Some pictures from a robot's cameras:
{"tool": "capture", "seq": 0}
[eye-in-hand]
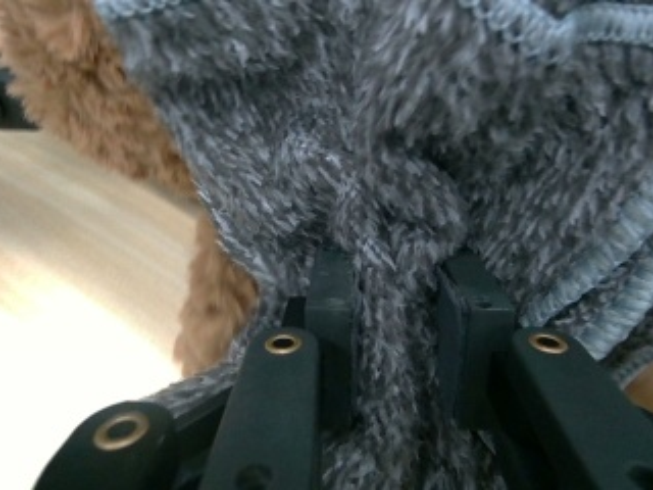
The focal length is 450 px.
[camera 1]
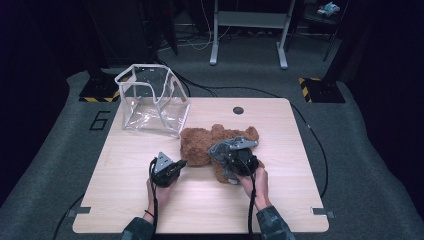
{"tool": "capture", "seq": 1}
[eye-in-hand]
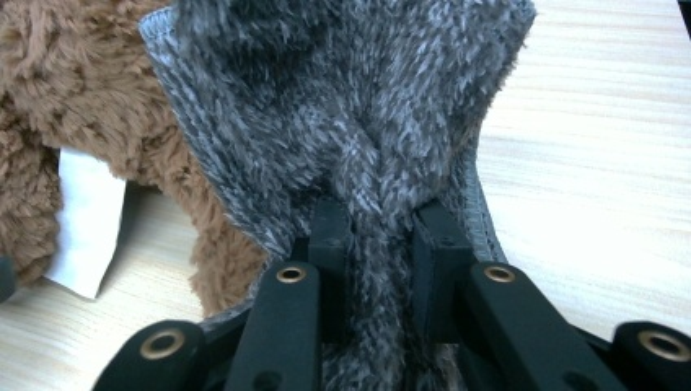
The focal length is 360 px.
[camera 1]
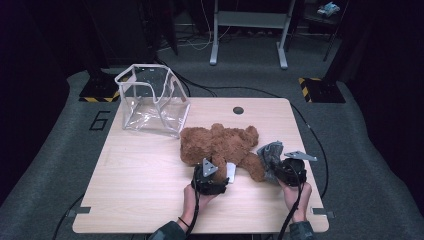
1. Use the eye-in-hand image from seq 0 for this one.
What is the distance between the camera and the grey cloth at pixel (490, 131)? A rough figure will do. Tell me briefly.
Close to 9 centimeters.
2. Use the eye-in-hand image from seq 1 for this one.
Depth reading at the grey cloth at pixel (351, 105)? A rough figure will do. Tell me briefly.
Maybe 10 centimeters.
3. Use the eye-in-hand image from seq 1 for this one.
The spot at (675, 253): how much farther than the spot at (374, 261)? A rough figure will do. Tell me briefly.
By about 7 centimeters.
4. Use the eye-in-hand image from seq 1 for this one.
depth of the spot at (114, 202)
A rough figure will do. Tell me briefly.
About 18 centimeters.
